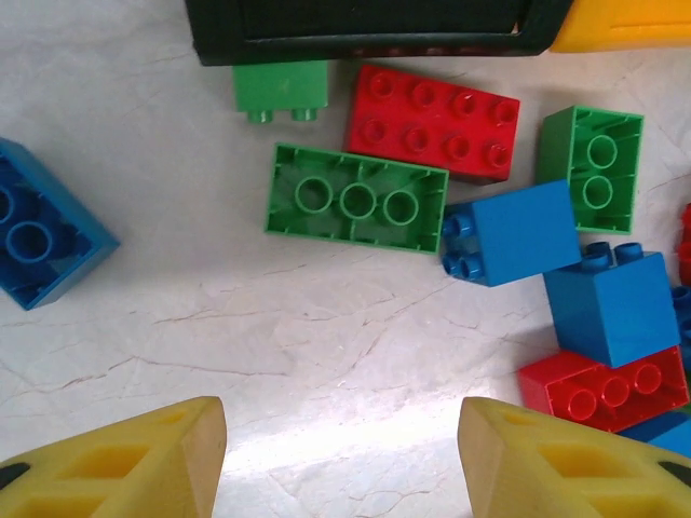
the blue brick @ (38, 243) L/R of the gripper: left
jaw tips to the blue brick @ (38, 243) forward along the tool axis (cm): 6
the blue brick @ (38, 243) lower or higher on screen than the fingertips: higher
